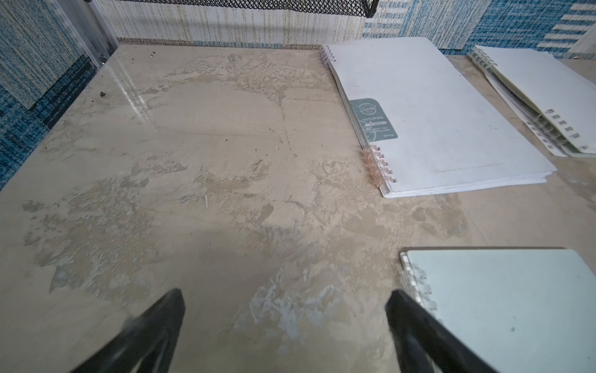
How far back from the lens is pixel (75, 24)? Measure in cm. A rough figure will do. Leave out the unit. 30
i need the depth for pixel (426, 252)
Measure in cm. A rough figure will do. Leave out the unit. 17
Looking at this photo, what's the depth of pixel (478, 326)? Measure in cm. A rough figure will do. Leave out the unit. 14
Roughly how far is pixel (426, 252) from pixel (198, 279) in the actual scene? Measure in cm. A rough figure will do. Leave out the unit. 18
